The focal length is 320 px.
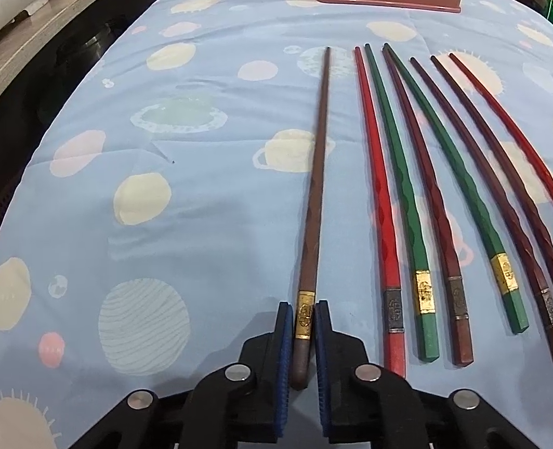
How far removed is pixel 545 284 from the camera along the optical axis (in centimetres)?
11.7

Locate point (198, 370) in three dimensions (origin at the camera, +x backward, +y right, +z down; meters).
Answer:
(-0.120, -0.033, 0.060)

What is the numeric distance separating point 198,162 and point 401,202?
0.369 ft

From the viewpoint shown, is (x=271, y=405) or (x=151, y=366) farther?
(x=151, y=366)

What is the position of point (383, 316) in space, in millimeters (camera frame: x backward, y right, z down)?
(-125, 45, 39)

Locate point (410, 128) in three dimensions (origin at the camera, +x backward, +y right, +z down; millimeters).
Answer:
(-178, 81, -59)

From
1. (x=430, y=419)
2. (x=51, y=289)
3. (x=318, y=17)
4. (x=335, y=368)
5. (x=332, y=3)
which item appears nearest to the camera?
(x=430, y=419)

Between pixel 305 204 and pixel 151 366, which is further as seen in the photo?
pixel 305 204

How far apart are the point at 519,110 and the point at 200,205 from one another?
0.245 m

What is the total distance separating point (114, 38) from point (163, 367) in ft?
2.106

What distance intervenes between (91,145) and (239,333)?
0.168 m

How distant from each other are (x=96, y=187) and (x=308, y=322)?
0.147 meters

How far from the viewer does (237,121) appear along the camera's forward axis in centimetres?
19.1

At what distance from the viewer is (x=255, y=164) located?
0.172 meters

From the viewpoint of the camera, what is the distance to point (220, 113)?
19.7cm

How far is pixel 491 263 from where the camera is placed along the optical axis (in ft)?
0.428

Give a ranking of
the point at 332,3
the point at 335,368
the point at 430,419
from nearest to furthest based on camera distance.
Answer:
the point at 430,419, the point at 335,368, the point at 332,3

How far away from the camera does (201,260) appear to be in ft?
0.476

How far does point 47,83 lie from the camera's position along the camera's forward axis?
46.3 cm

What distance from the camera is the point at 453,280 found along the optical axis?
12.6 centimetres

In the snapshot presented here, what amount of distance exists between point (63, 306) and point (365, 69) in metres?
0.249

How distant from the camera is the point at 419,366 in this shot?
0.369ft

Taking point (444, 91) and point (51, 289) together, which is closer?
point (51, 289)
